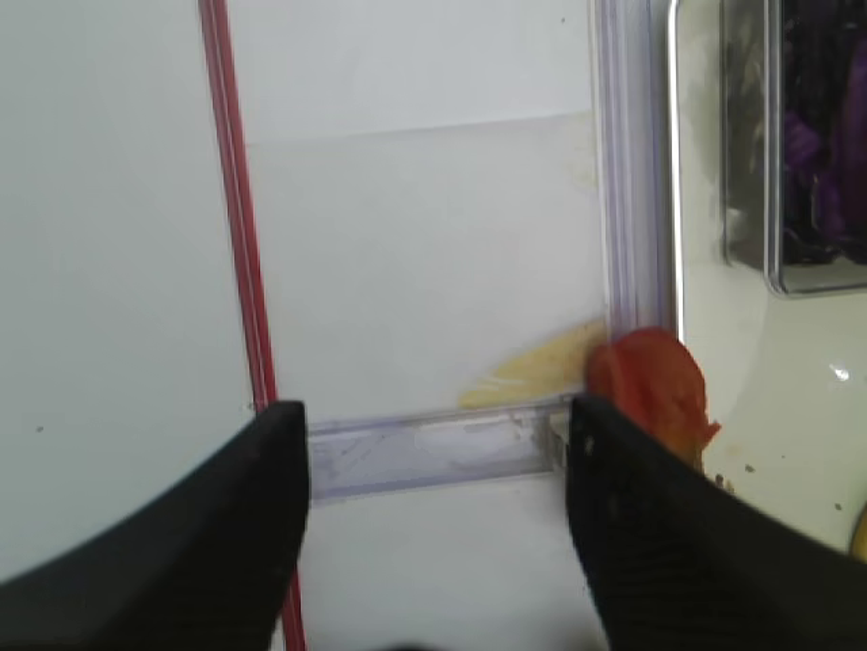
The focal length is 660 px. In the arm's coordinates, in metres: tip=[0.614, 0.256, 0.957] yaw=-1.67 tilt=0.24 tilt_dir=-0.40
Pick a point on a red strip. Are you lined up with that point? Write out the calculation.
Red strip: at (248, 258)
Where the gripper would land: (405, 298)
Gap right in the picture ≈ -0.068 m
Gap up in the picture ≈ 0.018 m
Picture right, in the arm's axes = (cos(yaw), sin(yaw)) = (cos(-1.67), sin(-1.67)) = (-0.099, -0.995)
Picture up, in the arm's axes = (-sin(yaw), cos(yaw)) = (0.995, -0.099)
Move = gap right × picture right + gap up × picture up = -0.068 × (-0.099, -0.995) + 0.018 × (0.995, -0.099) = (0.025, 0.066) m
Target = tip + move = (0.614, 0.256) + (0.025, 0.066) = (0.639, 0.322) m
Distance to move = √(0.025² + 0.066²) = 0.071 m
Lined up (within 0.02 m)? 0.071 ≥ 0.02, so no
